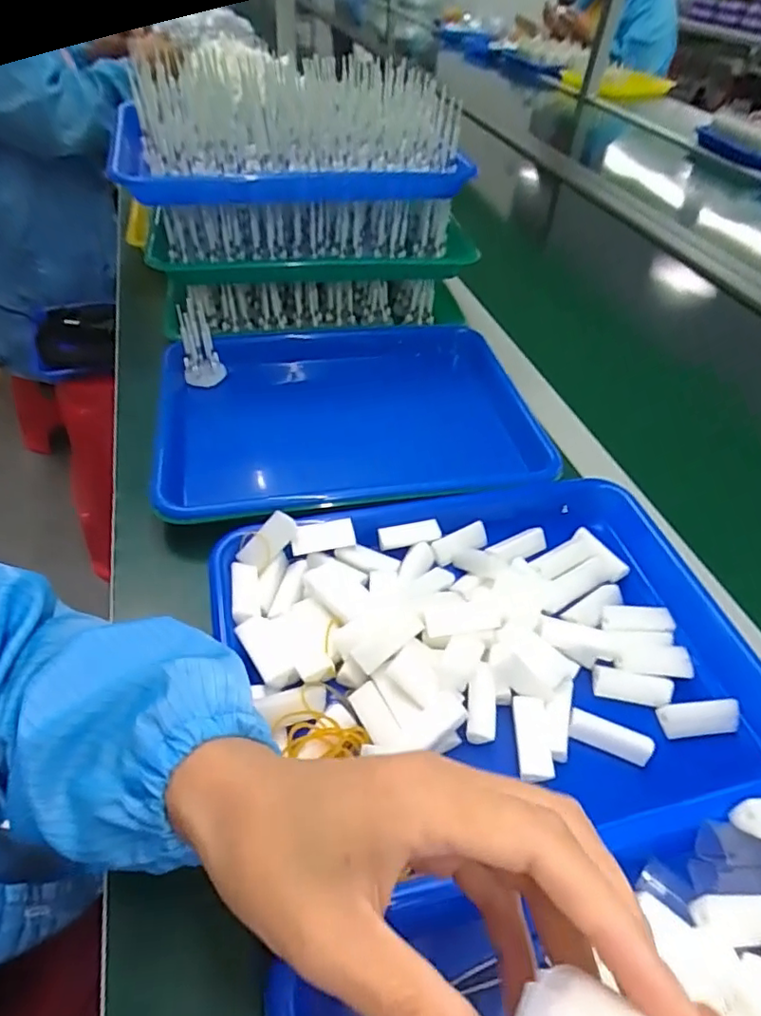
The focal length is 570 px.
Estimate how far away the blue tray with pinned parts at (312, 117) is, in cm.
54.3
